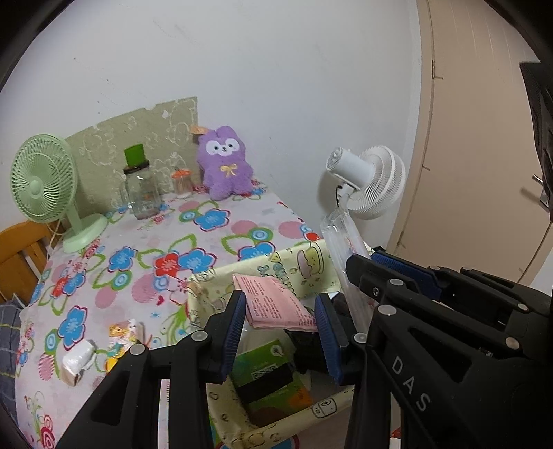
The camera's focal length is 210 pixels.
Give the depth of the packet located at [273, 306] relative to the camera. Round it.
12 centimetres

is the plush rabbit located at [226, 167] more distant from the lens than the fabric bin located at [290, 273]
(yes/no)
yes

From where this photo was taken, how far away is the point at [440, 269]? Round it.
10 centimetres

